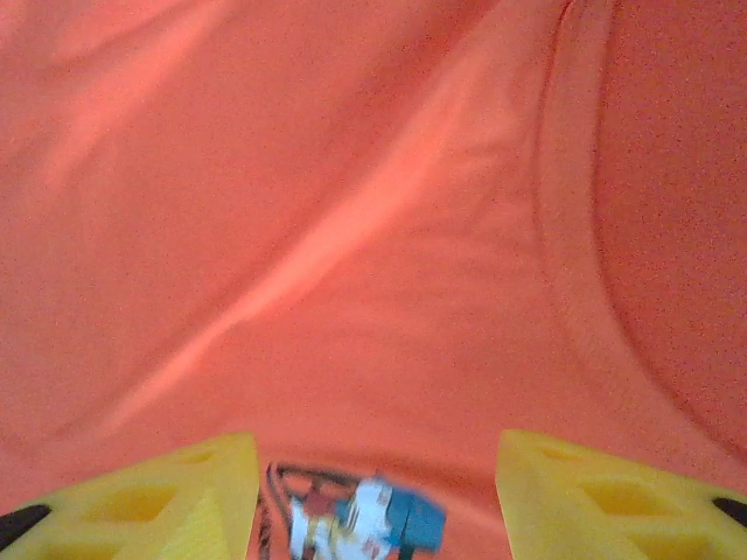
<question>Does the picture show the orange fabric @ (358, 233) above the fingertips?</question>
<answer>yes</answer>
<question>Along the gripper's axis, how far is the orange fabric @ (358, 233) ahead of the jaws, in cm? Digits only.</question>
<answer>7.4</answer>
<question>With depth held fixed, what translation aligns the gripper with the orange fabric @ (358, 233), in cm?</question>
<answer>left: 0.5, then up: 2.0</answer>
